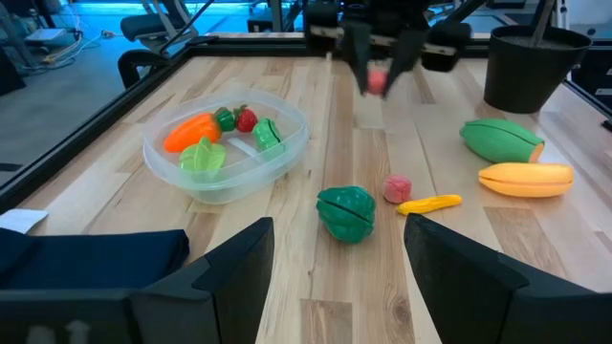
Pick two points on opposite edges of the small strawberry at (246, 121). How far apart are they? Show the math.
Physical span: about 3.7 cm
Endpoints: (244, 105), (248, 131)
Span in the image = sqrt((248 - 244)^2 + (131 - 105)^2) = 26 px
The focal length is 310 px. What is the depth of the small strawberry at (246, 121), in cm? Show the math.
Depth = focal length * physical span / span in the image = 310 * 3.7 / 26 = 44.1 cm
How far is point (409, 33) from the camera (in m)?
0.338
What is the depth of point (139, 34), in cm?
244.3
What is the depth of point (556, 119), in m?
0.445
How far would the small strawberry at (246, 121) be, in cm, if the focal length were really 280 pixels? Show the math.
Depth = focal length * physical span / span in the image = 280 * 3.7 / 26 = 39.8 cm
